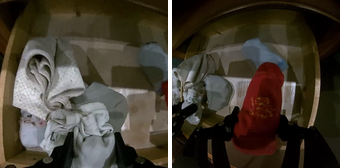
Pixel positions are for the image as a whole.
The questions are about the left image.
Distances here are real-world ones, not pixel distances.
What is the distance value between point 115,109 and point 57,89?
0.096 meters

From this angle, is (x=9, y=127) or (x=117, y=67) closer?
(x=9, y=127)

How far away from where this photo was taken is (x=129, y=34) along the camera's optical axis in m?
0.262

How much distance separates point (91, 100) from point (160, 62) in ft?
0.470

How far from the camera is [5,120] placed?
0.475 feet

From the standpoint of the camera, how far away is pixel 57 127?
0.120 metres

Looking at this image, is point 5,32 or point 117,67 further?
point 117,67

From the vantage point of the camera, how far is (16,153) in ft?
0.514

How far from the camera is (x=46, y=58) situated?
0.118 m

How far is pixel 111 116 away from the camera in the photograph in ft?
0.593

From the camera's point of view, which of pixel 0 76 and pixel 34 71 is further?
pixel 0 76

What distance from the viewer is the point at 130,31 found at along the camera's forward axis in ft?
0.867

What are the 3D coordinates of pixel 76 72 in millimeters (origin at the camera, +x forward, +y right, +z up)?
(147, -9, 13)

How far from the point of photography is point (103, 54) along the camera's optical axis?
0.245 m

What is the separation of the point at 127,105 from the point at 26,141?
16.5cm

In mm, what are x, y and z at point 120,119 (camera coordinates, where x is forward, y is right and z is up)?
(185, 54, -53)

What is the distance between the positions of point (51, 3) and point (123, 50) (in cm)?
17.6
